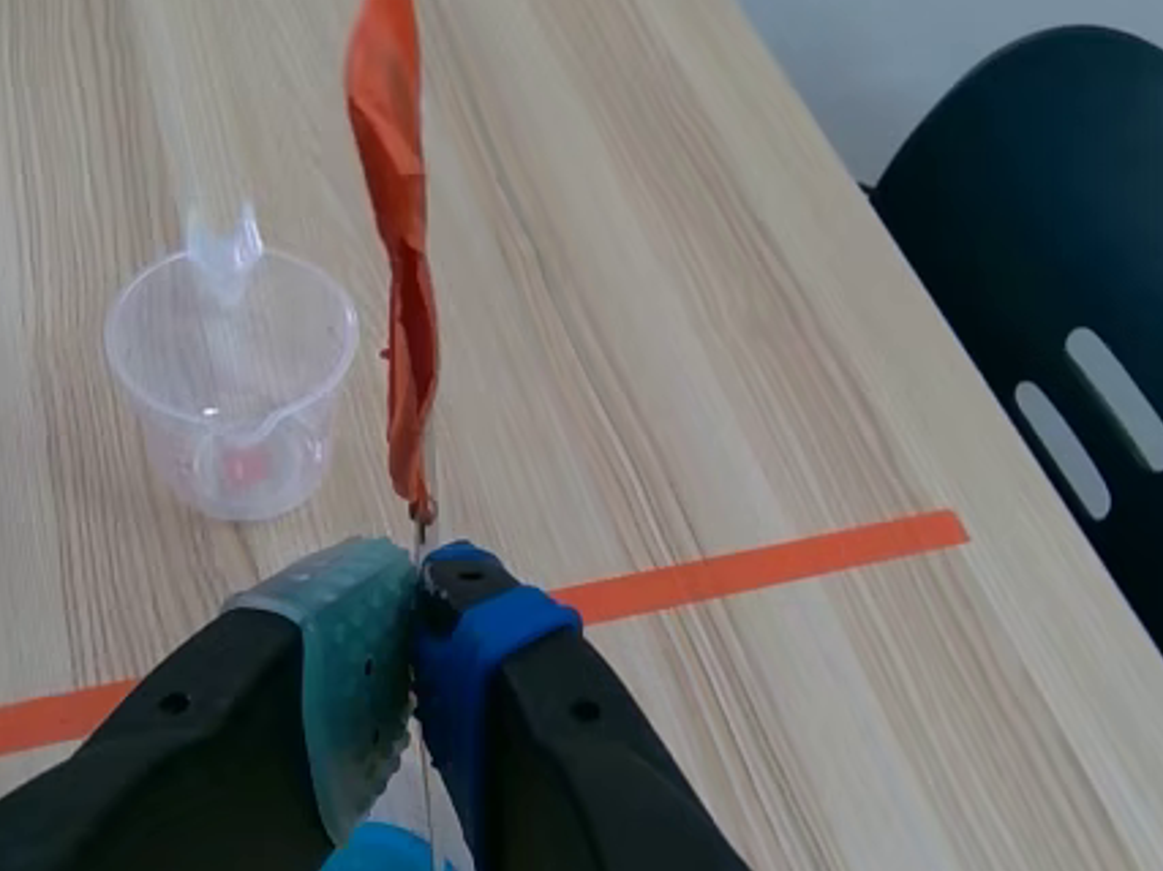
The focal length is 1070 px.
Test: the cup @ column 232, row 336 width greater than 20 centimetres?
(a) No (b) Yes
Answer: a
